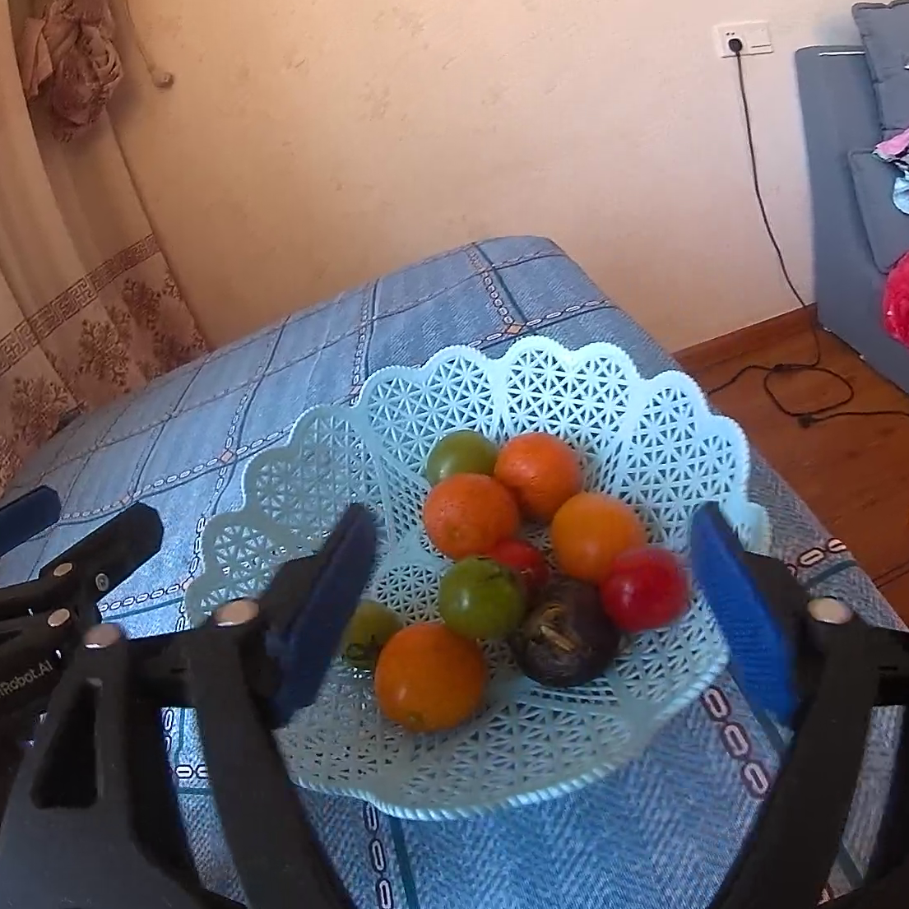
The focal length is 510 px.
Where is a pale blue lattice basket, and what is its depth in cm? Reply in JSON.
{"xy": [650, 443], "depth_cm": 21.4}
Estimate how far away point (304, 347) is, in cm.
47.9
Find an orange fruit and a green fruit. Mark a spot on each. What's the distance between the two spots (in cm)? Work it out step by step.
Orange fruit: pixel (472, 510), depth ≈ 19.1 cm
Green fruit: pixel (462, 451), depth ≈ 22.5 cm
Difference in the image plane ≈ 2.0 cm
Depth difference = 22.5 - 19.1 = 3.4 cm
Straight-line distance = √(difference in the image plane² + depth difference²) = √(2.0² + 3.4²) = 3.9 cm
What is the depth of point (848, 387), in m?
1.218
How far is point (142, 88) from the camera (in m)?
0.780
